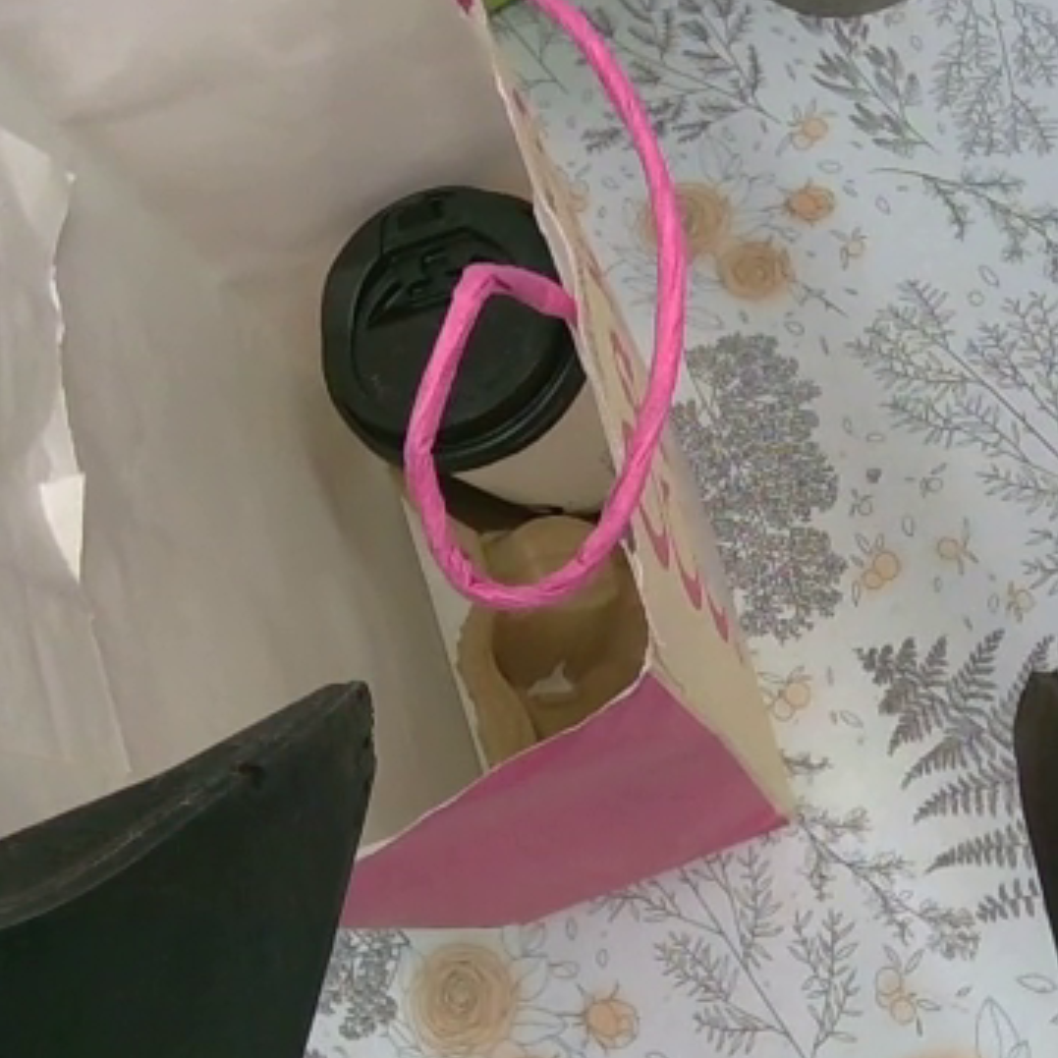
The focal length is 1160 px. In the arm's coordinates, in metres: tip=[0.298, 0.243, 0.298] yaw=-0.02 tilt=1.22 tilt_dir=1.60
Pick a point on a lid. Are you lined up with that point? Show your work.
Lid: pixel (393, 281)
Spot straight below the gripper: (823, 882)
Gap right in the picture ≈ -0.115 m
Gap up in the picture ≈ 0.166 m
Picture right, in the arm's axes = (cos(yaw), sin(yaw)) = (cos(-0.02), sin(-0.02)) = (1.000, -0.020)
Picture up, in the arm's axes = (-sin(yaw), cos(yaw)) = (0.020, 1.000)
Move = gap right · picture right + gap up · picture up = -0.115 · (1.000, -0.020) + 0.166 · (0.020, 1.000) = (-0.112, 0.168) m
New position = tip + move = (0.298, 0.243) + (-0.112, 0.168) = (0.186, 0.411) m
Length of the move = √((-0.112)² + 0.168²) = 0.202 m
Lined up (within 0.02 m)? 0.202 ≥ 0.02, so no
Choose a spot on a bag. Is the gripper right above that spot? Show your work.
Bag: pixel (157, 63)
Spot straight below the gripper: (823, 882)
Gap right in the picture ≈ -0.147 m
Gap up in the picture ≈ 0.182 m
Picture right, in the arm's axes = (cos(yaw), sin(yaw)) = (cos(-0.02), sin(-0.02)) = (1.000, -0.020)
Picture up, in the arm's axes = (-sin(yaw), cos(yaw)) = (0.020, 1.000)
Move = gap right · picture right + gap up · picture up = -0.147 · (1.000, -0.020) + 0.182 · (0.020, 1.000) = (-0.143, 0.185) m
New position = tip + move = (0.298, 0.243) + (-0.143, 0.185) = (0.155, 0.428) m
Length of the move = √((-0.143)² + 0.185²) = 0.234 m
Lined up (within 0.02 m)? 0.234 ≥ 0.02, so no
